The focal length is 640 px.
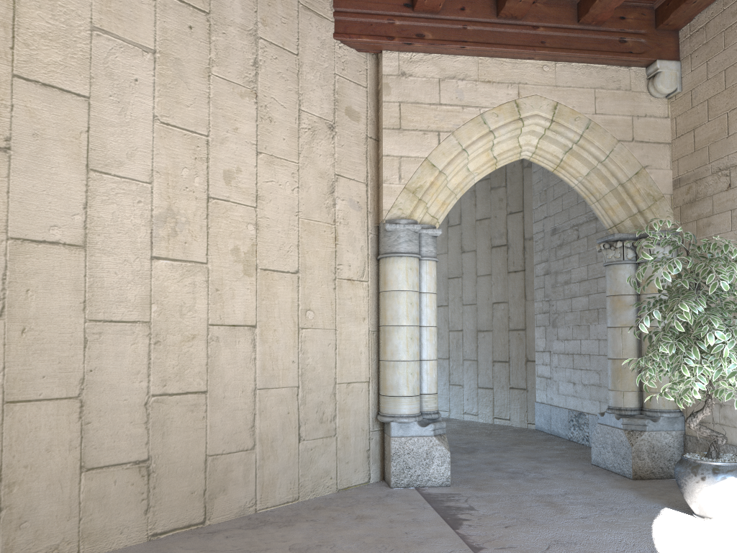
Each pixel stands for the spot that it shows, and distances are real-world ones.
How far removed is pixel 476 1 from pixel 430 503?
330cm

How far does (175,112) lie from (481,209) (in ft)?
16.7

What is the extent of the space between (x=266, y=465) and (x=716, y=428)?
2.88 m

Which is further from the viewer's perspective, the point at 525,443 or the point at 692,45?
the point at 525,443

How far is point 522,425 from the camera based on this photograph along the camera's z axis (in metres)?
7.13

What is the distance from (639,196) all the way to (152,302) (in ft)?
11.2

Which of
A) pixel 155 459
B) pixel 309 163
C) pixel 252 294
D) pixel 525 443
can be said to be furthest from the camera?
pixel 525 443

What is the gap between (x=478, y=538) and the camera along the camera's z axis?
307 centimetres

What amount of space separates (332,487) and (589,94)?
10.7ft

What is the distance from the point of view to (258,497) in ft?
11.6

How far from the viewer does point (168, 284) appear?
317cm

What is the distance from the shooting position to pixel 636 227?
15.4ft

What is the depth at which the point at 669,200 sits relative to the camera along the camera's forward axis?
15.1 feet

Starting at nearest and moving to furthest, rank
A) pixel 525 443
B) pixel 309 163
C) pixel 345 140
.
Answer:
pixel 309 163 < pixel 345 140 < pixel 525 443

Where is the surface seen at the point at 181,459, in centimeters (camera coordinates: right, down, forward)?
(-93, 77, 319)

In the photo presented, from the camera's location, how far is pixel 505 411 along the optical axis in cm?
734

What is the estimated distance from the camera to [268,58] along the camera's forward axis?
3.74 meters

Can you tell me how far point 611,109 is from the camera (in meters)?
4.58

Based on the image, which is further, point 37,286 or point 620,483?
point 620,483

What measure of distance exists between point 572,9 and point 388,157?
1.67 meters

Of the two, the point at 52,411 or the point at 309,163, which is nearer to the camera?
the point at 52,411

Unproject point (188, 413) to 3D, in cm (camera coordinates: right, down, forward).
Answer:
(-91, 54, 323)

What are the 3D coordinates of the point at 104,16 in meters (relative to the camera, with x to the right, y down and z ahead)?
(-1.23, -1.35, 2.97)
